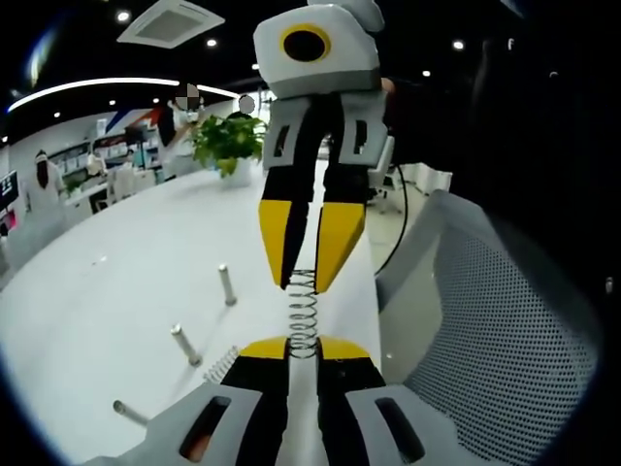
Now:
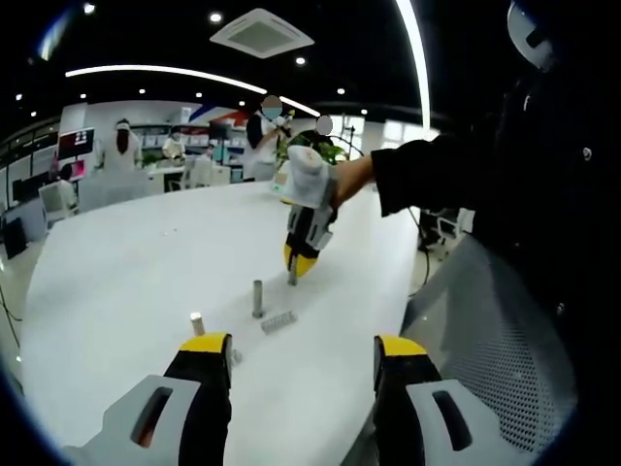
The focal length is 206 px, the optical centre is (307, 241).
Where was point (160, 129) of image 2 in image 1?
[79, 149]
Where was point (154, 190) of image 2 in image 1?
[84, 217]
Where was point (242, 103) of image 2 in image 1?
[156, 100]
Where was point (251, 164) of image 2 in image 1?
[169, 162]
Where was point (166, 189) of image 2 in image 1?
[94, 211]
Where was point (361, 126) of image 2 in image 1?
hidden
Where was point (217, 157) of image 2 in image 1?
[139, 162]
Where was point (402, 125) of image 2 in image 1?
hidden
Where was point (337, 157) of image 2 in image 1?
[256, 130]
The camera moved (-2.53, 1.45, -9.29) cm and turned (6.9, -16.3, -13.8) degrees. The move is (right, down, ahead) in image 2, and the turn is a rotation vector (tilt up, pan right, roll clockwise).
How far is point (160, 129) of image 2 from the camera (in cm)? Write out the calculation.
Same point in image 1: (79, 149)
Lens distortion: too large to triangulate
Depth ≈ 323.1 cm
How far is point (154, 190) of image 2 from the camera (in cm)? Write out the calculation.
Same point in image 1: (84, 217)
Lens distortion: too large to triangulate
Depth ≈ 208.9 cm
